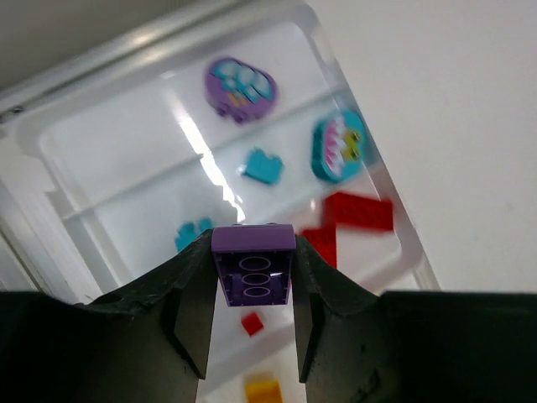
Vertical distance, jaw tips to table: 0.17 m
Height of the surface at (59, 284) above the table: 0.00 m
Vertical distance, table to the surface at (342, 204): 0.04 m
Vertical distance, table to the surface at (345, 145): 0.04 m
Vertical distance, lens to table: 0.32 m
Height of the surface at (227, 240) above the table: 0.19 m
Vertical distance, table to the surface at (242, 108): 0.04 m
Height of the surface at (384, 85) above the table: 0.00 m
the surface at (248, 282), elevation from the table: 0.18 m
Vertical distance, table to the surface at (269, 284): 0.17 m
